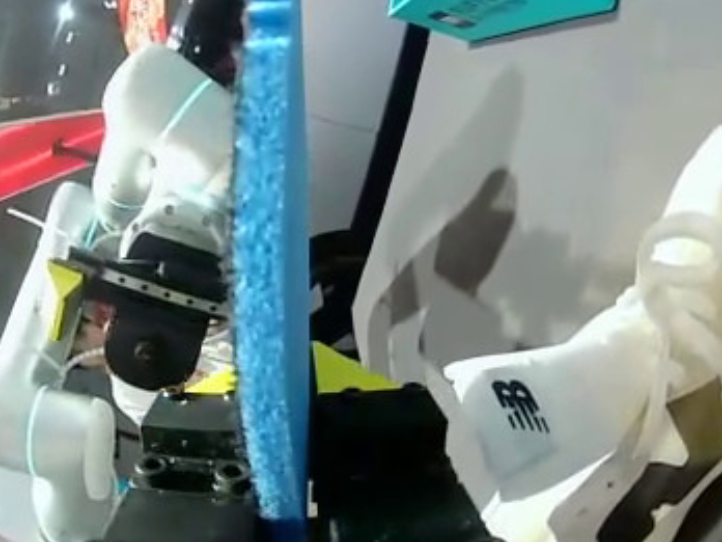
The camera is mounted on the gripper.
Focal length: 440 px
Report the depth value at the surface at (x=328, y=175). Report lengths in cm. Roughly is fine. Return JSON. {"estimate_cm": 258}
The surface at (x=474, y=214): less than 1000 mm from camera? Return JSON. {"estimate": true}
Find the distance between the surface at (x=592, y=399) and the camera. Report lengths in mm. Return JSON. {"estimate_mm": 136}
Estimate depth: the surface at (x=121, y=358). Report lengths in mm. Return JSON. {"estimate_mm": 266}
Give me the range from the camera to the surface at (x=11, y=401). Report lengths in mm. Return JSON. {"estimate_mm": 381}
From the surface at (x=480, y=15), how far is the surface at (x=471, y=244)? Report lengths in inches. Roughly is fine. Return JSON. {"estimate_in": 11}
